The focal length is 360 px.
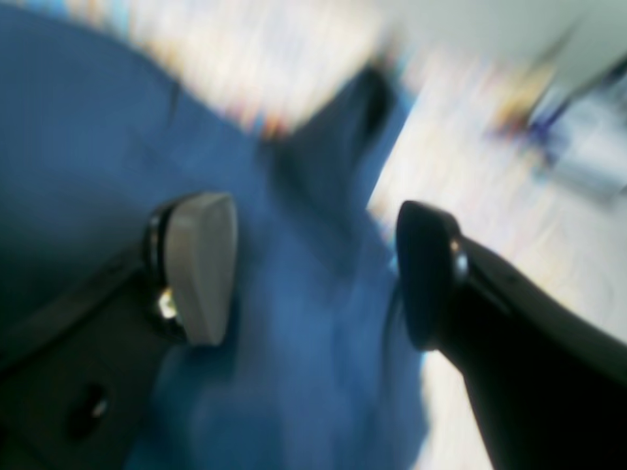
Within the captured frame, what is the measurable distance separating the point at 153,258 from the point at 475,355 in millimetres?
72

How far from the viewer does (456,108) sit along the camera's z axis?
40.0 centimetres

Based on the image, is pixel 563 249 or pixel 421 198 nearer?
pixel 421 198

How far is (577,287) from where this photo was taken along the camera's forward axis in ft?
1.167

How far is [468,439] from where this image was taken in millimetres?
236

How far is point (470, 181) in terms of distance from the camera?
35.5 centimetres

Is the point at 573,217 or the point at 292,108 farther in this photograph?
the point at 573,217

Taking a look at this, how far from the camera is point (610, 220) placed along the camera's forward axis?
44.1 cm

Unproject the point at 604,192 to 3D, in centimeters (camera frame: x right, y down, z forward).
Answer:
(37.8, -5.6, 46.6)

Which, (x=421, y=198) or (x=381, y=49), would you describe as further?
(x=381, y=49)

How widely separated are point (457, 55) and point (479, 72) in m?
0.036

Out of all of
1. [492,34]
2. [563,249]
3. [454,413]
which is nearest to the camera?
[454,413]

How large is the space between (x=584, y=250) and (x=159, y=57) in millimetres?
451

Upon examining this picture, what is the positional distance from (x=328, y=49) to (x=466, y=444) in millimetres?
350

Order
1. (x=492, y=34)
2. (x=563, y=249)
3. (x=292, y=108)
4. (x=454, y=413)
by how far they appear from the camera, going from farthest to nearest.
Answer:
(x=492, y=34) → (x=563, y=249) → (x=292, y=108) → (x=454, y=413)

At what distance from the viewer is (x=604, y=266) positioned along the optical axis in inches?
15.51

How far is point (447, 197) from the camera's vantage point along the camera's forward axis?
0.331 meters

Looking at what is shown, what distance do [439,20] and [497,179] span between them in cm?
22.0

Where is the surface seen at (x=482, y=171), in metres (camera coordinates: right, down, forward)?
(0.174, -0.066, 0.371)

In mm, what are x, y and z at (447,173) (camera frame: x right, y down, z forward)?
(128, -59, 345)

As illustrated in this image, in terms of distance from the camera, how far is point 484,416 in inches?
2.79

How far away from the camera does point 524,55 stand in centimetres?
46.1

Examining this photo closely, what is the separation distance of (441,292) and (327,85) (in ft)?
0.948
